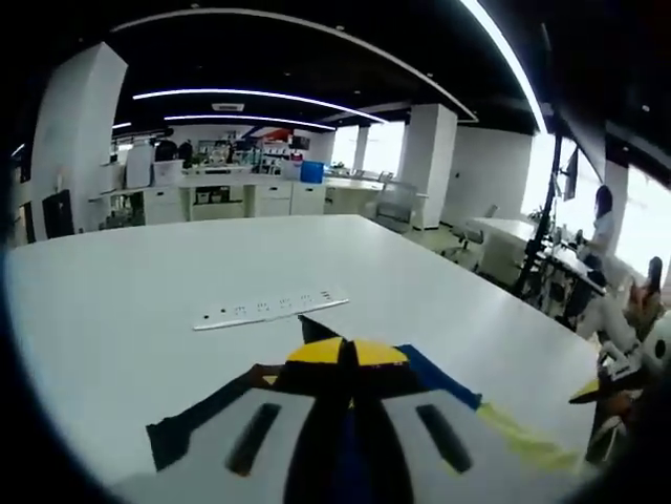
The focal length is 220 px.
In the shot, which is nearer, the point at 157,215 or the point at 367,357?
the point at 367,357

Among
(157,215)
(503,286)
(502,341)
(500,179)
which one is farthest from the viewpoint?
(500,179)

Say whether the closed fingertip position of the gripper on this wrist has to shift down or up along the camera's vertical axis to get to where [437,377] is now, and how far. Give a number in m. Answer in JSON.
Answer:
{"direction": "down", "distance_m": 0.130}

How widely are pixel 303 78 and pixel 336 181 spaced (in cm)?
243.3

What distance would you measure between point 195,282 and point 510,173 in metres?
5.03

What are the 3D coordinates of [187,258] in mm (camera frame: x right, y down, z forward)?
(-402, 30, 458)

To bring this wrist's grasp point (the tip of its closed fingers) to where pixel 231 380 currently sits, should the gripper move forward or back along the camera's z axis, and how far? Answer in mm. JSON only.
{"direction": "forward", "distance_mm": 84}

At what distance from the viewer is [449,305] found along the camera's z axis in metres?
0.44

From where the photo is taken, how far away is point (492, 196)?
12.509ft

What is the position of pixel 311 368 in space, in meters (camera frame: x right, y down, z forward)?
(-0.014, 0.052, 0.085)

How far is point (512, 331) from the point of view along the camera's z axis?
0.35 m

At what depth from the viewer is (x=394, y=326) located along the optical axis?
364 mm

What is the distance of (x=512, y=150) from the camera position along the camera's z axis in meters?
3.28

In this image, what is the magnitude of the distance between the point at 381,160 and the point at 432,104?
92.73 inches

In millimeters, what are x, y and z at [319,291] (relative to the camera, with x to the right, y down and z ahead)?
(-52, 89, 440)

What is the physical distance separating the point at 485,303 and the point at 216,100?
254.66 inches

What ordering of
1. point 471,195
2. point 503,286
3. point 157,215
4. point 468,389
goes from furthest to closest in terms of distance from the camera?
point 471,195, point 503,286, point 157,215, point 468,389

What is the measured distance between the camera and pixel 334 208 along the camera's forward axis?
314.2 cm

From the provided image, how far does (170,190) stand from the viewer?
149.4cm

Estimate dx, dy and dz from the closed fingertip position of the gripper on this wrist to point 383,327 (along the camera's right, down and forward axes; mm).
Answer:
(68, 87, 236)

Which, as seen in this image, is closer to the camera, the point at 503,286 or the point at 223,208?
the point at 503,286

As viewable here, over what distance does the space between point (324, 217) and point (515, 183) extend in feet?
14.49

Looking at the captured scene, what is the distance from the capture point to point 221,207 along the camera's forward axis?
387.3 cm

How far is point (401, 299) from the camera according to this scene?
446mm

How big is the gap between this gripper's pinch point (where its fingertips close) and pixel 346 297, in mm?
311

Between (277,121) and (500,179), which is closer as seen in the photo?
(500,179)

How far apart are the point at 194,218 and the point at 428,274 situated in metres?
3.80
